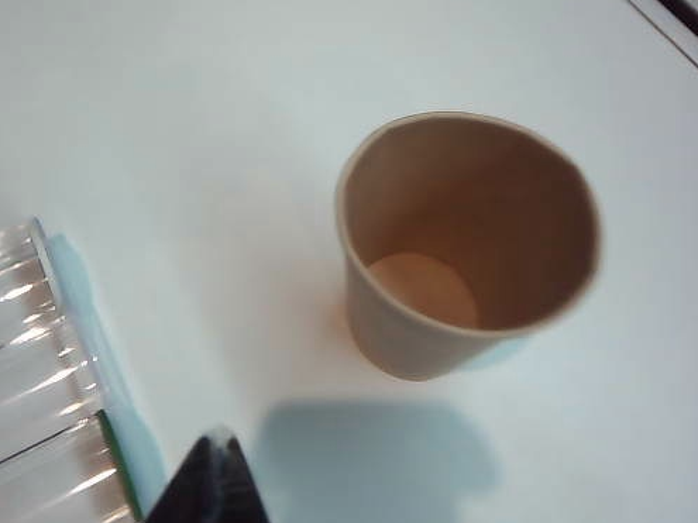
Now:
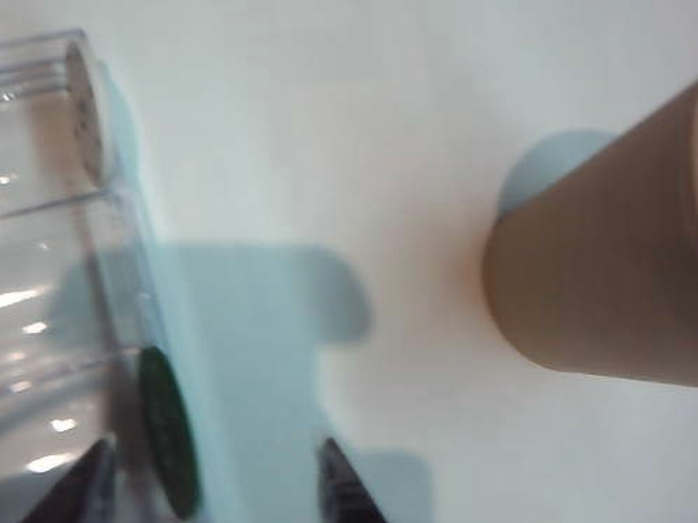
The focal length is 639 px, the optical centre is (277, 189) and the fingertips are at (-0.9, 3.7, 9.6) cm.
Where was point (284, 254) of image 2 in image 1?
[201, 338]
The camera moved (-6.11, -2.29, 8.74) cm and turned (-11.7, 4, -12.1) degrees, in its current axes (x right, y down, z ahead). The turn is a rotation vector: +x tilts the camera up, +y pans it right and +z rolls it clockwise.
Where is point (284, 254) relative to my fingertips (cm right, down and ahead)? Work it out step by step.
Match in image 1: (201, 338)
Lens distortion: small
With the camera's turn undone = (201, 338) rotated by (11.7, -4, 12.1) degrees = (142, 183)
Disparity in x = 142 − 284 = -142 px
Pixels from centre = 142 − 277 = -135 px
Depth = (focal length × move right − pixels from centre × move ahead) ÷ disparity = (639 × (-6.11) − (-135) × 8.74) ÷ (-142) = (-3904.29 − (-1179.9)) ÷ (-142) = -2724.39 ÷ (-142) = 19.2 cm
Right of the camera = (x − centre x) × depth ÷ focal length = (284 − 277) × 19.2 ÷ 639 = 0.2 cm
Down from the camera = (y − centre y) × depth ÷ focal length = (254 − 189) × 19.2 ÷ 639 = 2.0 cm
From the fingertips = (right, down, depth) − fingertips = (0.2, 2.0, 19.2) − (-0.9, 3.7, 9.6) = (1.1, -1.7, 9.6) cm
Would the fingertips close on that exact spot? no
